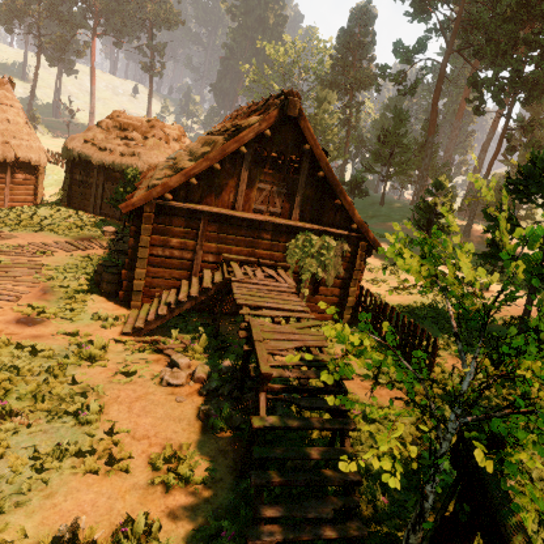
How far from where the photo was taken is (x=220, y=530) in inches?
263

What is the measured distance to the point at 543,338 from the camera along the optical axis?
496cm

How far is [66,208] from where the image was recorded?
2746 centimetres

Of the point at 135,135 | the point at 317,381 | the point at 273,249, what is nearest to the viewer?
the point at 317,381

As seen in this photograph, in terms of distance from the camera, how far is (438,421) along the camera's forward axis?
17.5 feet

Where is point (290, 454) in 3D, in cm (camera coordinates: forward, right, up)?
(659, 35, -279)

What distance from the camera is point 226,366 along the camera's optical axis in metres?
10.6

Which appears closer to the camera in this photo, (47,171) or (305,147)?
(305,147)

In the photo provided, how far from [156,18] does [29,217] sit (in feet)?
193

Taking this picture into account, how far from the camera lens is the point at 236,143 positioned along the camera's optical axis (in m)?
13.7

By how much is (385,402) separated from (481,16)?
42.4m

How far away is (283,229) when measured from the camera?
1513 cm

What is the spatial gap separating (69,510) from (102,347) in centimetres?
491

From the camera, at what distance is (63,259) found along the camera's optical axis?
60.2ft

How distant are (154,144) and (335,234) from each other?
50.7ft

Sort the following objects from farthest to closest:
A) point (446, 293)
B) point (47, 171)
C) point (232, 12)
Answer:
point (232, 12), point (47, 171), point (446, 293)

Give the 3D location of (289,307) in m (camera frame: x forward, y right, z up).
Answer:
(10.90, 0.54, -0.90)

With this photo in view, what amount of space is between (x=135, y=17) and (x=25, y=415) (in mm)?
79420

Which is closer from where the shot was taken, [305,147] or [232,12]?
[305,147]

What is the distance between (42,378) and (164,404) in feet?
9.12

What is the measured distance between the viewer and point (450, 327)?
53.1 feet

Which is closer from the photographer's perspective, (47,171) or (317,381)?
(317,381)

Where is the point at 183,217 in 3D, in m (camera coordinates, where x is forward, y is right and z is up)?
(14.32, -2.79, 1.85)
